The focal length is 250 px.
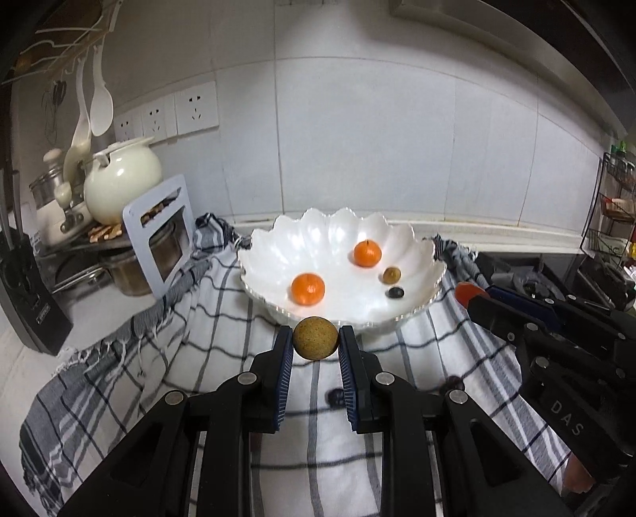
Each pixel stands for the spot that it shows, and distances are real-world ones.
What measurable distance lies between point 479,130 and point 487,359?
43.0cm

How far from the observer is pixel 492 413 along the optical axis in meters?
0.177

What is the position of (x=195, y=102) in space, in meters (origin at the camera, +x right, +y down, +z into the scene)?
(-0.215, -0.303, 0.325)

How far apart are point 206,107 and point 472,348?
0.555 meters

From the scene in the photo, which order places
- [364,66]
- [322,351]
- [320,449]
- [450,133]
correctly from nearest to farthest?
1. [322,351]
2. [320,449]
3. [364,66]
4. [450,133]

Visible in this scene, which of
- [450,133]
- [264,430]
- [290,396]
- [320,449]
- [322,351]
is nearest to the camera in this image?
[264,430]

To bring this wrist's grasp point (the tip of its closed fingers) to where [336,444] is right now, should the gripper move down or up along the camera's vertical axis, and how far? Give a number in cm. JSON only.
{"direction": "down", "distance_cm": 12.6}

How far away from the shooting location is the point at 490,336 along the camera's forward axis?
0.253m

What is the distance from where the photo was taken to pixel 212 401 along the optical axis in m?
0.060

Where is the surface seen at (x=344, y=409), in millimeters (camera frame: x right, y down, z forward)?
(29, 138, 212)

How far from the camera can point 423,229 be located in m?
0.472

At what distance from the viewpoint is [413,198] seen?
44.9 cm

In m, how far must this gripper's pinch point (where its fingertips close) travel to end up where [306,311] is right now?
0.190

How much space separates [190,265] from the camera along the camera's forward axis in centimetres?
37.8

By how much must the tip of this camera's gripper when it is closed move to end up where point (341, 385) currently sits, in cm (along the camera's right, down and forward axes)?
(2.8, 8.7, 10.6)

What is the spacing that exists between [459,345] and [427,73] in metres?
0.453

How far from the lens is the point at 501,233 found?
469 mm

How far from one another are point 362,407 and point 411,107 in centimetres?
46.2

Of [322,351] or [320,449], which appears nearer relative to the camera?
[322,351]

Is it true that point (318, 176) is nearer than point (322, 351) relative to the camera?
No

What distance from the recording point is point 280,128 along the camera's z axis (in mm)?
373

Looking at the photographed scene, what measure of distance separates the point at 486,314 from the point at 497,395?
16.8 centimetres

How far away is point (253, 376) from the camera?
0.076 m

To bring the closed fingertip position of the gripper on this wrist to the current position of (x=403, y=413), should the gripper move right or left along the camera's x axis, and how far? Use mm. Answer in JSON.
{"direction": "right", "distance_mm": 25}

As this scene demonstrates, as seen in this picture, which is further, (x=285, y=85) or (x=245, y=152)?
(x=245, y=152)

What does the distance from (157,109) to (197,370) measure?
1.514 ft

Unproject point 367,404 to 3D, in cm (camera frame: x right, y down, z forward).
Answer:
(1.6, 4.1, 6.6)
